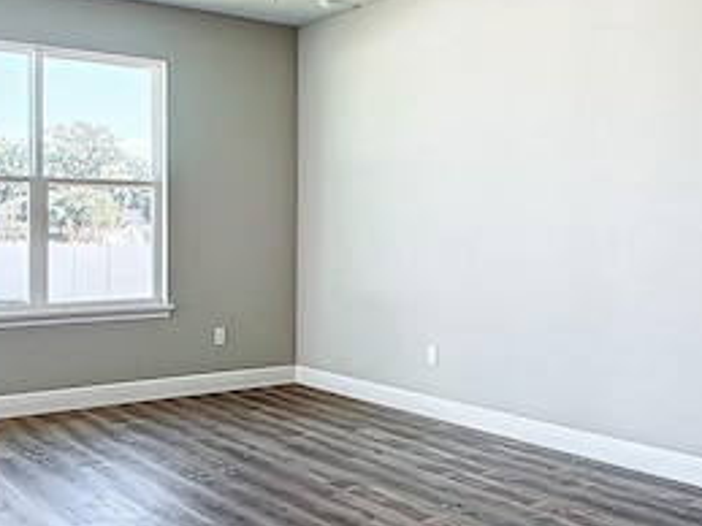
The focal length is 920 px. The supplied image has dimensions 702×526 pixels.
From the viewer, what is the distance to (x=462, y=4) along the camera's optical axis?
216 inches

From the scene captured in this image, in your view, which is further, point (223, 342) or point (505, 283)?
point (223, 342)

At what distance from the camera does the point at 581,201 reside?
489cm

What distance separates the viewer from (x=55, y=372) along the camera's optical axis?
5751 millimetres

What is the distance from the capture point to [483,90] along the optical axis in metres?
5.40

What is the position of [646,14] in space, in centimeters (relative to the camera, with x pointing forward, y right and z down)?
(454, 141, -121)

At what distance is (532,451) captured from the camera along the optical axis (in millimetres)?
4966

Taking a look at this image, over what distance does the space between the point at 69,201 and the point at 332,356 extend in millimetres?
2160

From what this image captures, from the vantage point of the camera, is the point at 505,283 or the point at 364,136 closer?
the point at 505,283

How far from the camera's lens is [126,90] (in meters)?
6.05

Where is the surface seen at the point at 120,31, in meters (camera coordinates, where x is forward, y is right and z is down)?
(5.92, -1.54, -1.55)

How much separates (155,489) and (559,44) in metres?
3.07

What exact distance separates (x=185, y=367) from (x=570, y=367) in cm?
270

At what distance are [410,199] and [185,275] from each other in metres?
1.66

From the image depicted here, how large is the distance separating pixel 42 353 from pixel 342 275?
2.12 metres

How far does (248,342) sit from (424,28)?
256 centimetres

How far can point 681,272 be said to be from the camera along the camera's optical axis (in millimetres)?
4453

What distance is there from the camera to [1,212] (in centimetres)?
550

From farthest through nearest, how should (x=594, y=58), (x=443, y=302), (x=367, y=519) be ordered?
(x=443, y=302) → (x=594, y=58) → (x=367, y=519)

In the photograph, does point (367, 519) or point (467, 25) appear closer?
point (367, 519)

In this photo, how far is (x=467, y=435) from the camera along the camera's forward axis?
531 cm

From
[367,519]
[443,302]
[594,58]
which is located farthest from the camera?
[443,302]

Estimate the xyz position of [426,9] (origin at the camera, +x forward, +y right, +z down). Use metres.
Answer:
(5.73, 0.46, -1.59)
